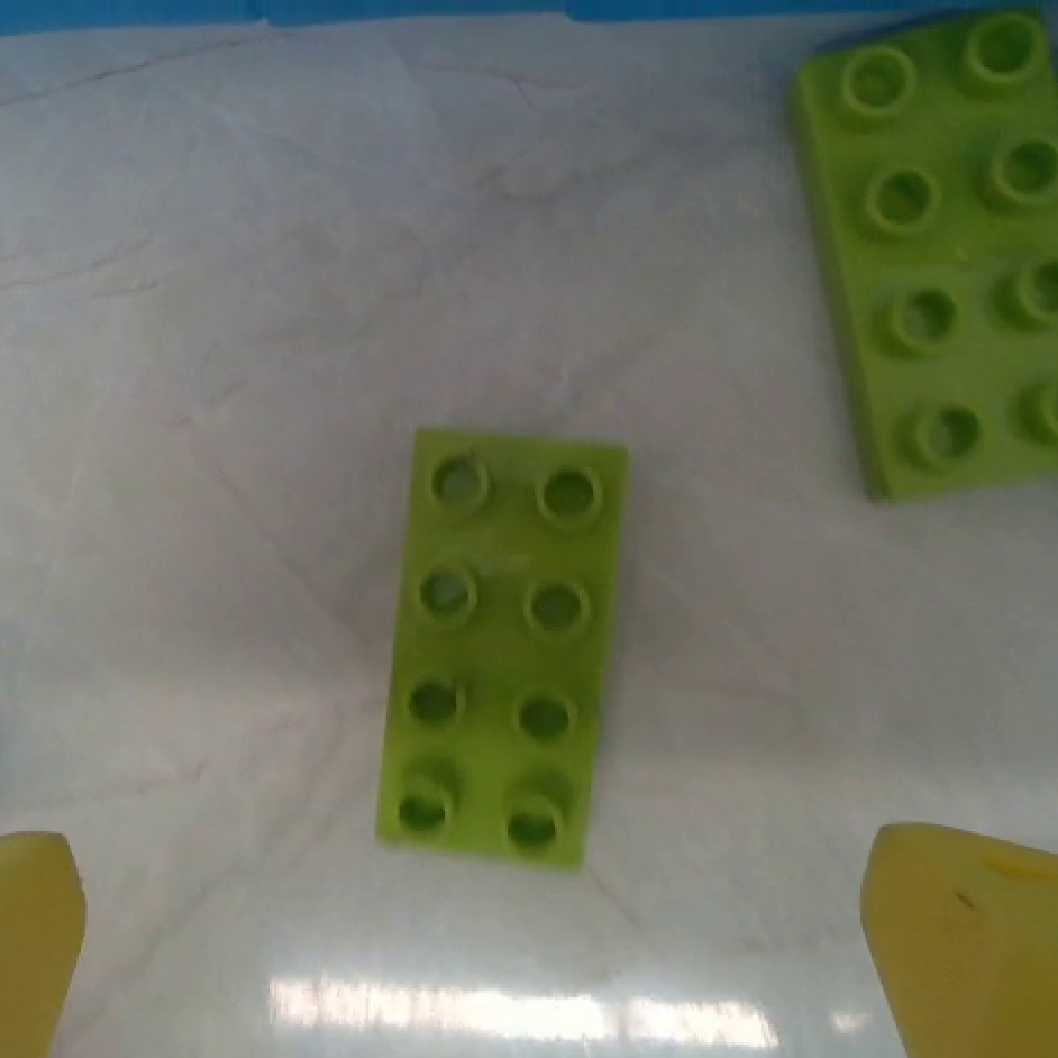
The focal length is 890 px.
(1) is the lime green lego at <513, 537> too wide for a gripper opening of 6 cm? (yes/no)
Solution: No.
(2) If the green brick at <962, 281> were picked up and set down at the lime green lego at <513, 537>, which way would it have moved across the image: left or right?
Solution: Left.
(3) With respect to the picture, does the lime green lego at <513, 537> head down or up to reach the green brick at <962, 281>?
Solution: Up.
